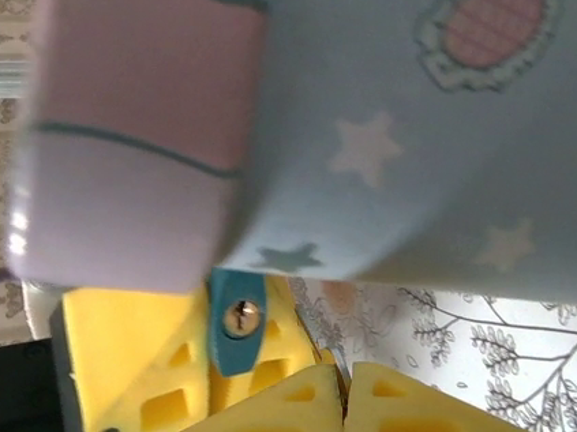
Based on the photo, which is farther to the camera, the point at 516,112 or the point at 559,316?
the point at 559,316

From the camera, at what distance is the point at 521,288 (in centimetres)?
6.0

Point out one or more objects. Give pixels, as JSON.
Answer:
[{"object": "key", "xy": [343, 378]}]

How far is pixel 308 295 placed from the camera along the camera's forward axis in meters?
0.289

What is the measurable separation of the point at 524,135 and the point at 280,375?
0.315ft

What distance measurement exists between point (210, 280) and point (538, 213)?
0.238 ft

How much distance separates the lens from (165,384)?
0.114 metres

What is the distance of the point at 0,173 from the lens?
31.07 inches

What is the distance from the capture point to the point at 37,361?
167mm

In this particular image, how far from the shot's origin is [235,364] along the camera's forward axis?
114 mm

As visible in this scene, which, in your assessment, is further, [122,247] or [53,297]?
[53,297]

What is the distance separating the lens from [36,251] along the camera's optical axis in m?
0.048

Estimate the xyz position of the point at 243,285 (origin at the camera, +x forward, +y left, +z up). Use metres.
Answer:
(0.111, 0.009, -0.014)

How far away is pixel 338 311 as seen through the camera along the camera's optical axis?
0.250 metres

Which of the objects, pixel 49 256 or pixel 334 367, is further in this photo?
pixel 334 367

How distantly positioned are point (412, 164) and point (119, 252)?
0.028m

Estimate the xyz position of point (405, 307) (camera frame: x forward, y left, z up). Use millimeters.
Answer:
(189, -42, -33)

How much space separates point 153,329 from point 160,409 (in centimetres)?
2.0
